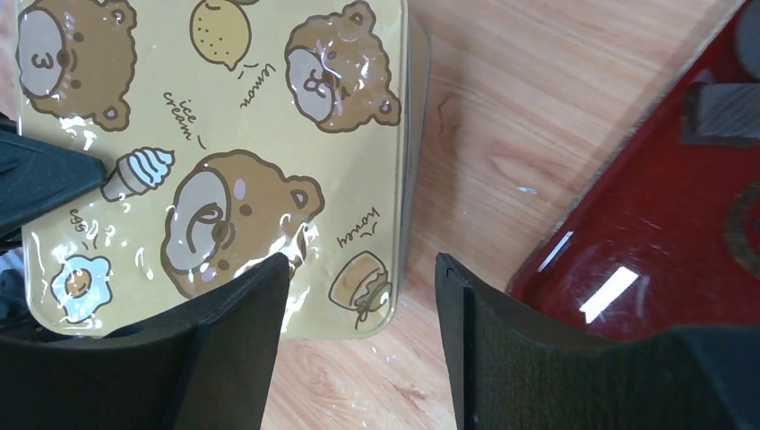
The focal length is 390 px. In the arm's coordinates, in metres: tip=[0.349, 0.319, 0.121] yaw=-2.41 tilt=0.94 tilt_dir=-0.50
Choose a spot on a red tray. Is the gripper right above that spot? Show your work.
Red tray: pixel (644, 266)
Going straight down, the gripper lands at: (396, 254)
Gap right in the image ≈ 0.112 m
Gap up in the image ≈ -0.006 m
Image right, in the arm's axes = (cos(yaw), sin(yaw)) = (cos(-2.41), sin(-2.41)) = (-0.744, -0.668)
Image up, in the arm's axes = (-sin(yaw), cos(yaw)) = (0.668, -0.744)
Move = gap right × image right + gap up × image up = 0.112 × (-0.744, -0.668) + (-0.006) × (0.668, -0.744) = (-0.087, -0.070) m
Target = tip + move = (0.349, 0.319) + (-0.087, -0.070) = (0.262, 0.249) m
Distance to move = √((-0.087)² + (-0.070)²) = 0.112 m
Lined up (within 0.02 m)? 0.112 ≥ 0.02, so no
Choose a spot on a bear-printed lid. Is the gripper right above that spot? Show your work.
Bear-printed lid: pixel (228, 98)
Going straight down, the gripper lands at: (396, 254)
Gap right in the image ≈ -0.070 m
Gap up in the image ≈ 0.073 m
Image right, in the arm's axes = (cos(yaw), sin(yaw)) = (cos(-2.41), sin(-2.41)) = (-0.744, -0.668)
Image up, in the arm's axes = (-sin(yaw), cos(yaw)) = (0.668, -0.744)
Move = gap right × image right + gap up × image up = -0.070 × (-0.744, -0.668) + 0.073 × (0.668, -0.744) = (0.101, -0.008) m
Target = tip + move = (0.349, 0.319) + (0.101, -0.008) = (0.450, 0.311) m
Distance to move = √(0.101² + (-0.008)²) = 0.101 m
Lined up (within 0.02 m)? 0.101 ≥ 0.02, so no
